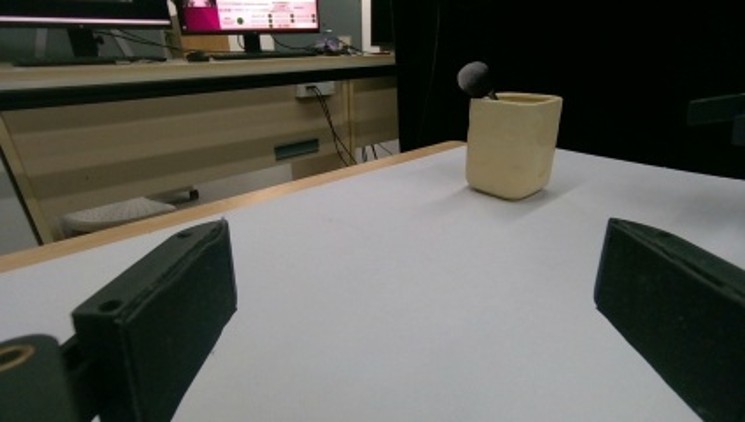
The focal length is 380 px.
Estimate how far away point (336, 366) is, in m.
0.218
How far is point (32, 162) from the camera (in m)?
1.105
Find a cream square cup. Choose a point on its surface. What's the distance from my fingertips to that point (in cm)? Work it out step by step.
Where the fingertips would meet: at (405, 236), depth ≈ 11.4 cm
Cream square cup: at (512, 146), depth ≈ 40.8 cm
Ahead = object depth − fingertip depth = 40.8 − 11.4 = 29.4 cm
Right of the fingertips ≈ 13.9 cm
Down from the fingertips ≈ -7.7 cm
Straight-line distance = √(ahead² + right² + down²) = √(29.4² + 13.9² + (-7.7)²) = 33.4 cm
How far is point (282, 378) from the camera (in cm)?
21.1
